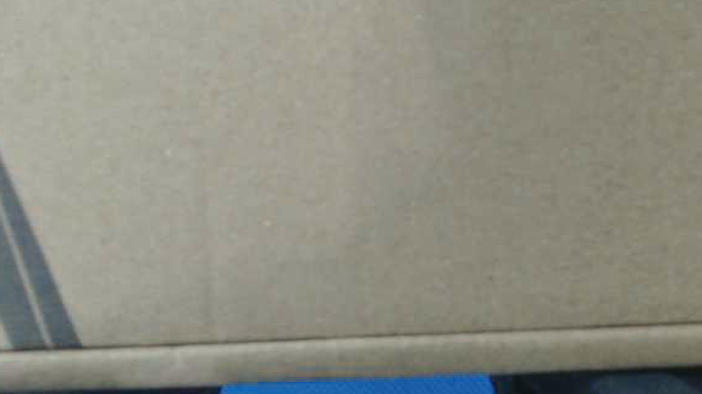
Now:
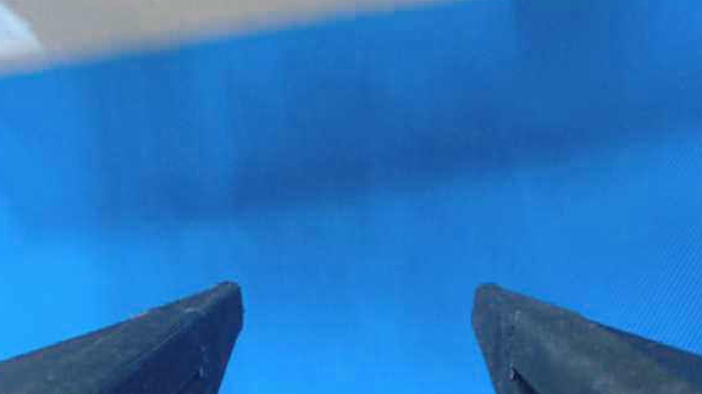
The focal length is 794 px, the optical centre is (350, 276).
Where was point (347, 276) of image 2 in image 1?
out of view
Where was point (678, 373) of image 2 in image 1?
on the gripper
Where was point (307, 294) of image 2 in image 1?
out of view
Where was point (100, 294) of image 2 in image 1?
out of view
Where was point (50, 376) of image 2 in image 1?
on the gripper
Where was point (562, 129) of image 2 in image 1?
out of view
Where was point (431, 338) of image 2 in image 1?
out of view
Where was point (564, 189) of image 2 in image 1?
out of view
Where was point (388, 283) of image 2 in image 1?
out of view
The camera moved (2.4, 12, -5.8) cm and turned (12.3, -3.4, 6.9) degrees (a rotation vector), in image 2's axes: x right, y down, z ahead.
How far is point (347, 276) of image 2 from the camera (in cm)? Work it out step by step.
In image 1: out of view, so can't triangulate
Depth: about 24.1 cm
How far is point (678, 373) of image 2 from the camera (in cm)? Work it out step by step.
In image 1: it moves with the camera, so can't triangulate
Depth: about 9.8 cm
